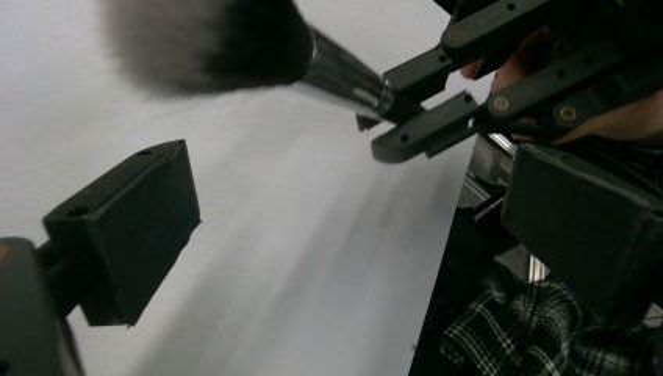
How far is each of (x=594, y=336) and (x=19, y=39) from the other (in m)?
0.378

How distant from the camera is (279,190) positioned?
196mm

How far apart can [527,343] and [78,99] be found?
1.044 ft

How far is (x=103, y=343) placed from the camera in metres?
0.130

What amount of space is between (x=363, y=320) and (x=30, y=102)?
197 millimetres

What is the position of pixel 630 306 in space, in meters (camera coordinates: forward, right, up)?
(0.060, 0.054, -0.021)

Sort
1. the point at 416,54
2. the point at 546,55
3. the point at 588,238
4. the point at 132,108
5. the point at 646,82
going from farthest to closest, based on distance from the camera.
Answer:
the point at 416,54 > the point at 132,108 > the point at 546,55 > the point at 646,82 > the point at 588,238

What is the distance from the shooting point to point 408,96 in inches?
5.26

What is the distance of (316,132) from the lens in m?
0.232

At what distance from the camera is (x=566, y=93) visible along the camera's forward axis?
0.121m

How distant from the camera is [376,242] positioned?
0.213m

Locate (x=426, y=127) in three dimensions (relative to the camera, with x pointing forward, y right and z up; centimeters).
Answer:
(12.2, 3.5, 2.2)

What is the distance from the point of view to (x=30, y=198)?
0.142 metres

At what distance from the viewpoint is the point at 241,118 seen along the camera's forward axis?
0.209 m

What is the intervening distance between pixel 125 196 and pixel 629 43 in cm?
15.8

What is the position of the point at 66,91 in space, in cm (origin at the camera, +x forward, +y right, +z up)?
(16.9, -13.3, 4.8)

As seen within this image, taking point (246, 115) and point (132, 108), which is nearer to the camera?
point (132, 108)

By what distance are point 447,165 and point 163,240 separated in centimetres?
25.8

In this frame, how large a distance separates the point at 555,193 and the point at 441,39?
0.082 meters

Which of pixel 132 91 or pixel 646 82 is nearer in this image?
pixel 646 82

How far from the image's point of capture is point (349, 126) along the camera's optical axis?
0.252 m

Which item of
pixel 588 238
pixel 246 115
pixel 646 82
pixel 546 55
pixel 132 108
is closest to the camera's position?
pixel 588 238
